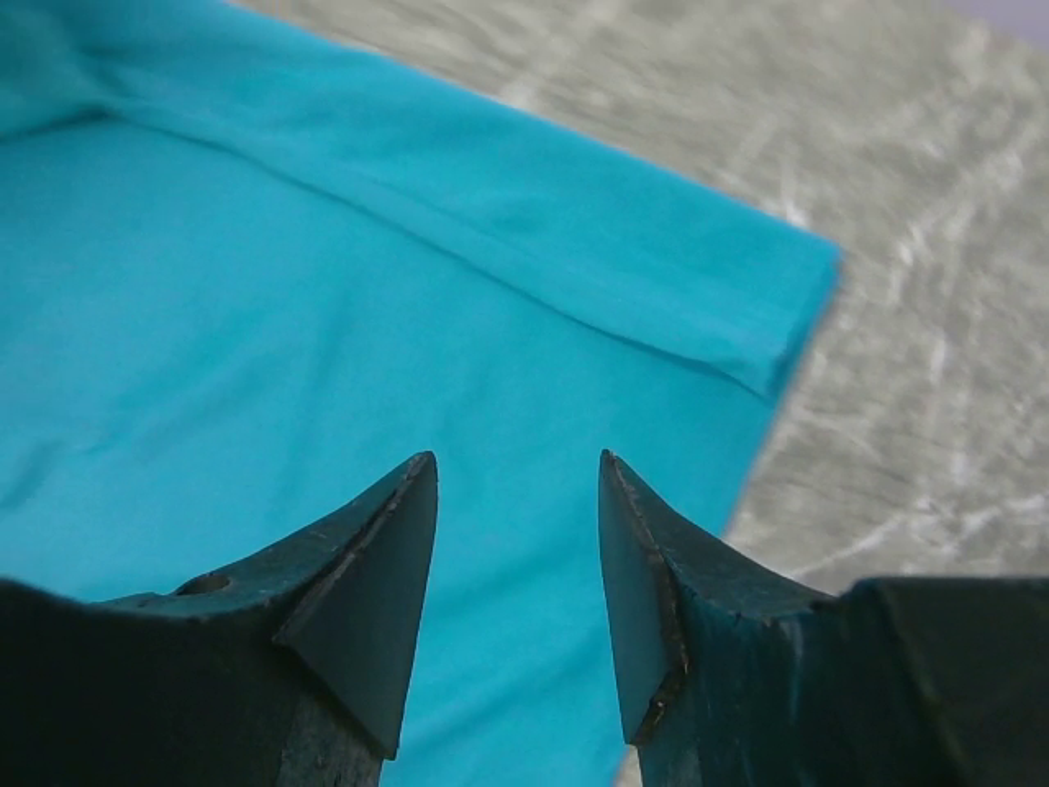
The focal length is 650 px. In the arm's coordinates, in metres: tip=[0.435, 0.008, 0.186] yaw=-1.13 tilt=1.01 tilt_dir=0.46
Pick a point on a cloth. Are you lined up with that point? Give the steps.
Cloth: at (297, 263)
Spot straight below the gripper: (541, 474)
Offset right in the picture ~ -0.127 m
Offset up in the picture ~ 0.108 m
Picture right, in the arm's axes = (cos(yaw), sin(yaw)) = (cos(-1.13), sin(-1.13)) = (0.427, -0.904)
Picture up, in the arm's axes = (-sin(yaw), cos(yaw)) = (0.904, 0.427)
Move = offset right * picture right + offset up * picture up = -0.127 * (0.427, -0.904) + 0.108 * (0.904, 0.427) = (0.043, 0.161) m
Target = tip + move = (0.435, 0.008) + (0.043, 0.161) = (0.478, 0.169) m
Length of the move = sqrt(0.043**2 + 0.161**2) = 0.167 m
Lined up (within 0.02 m)? 0.167 >= 0.02, so no
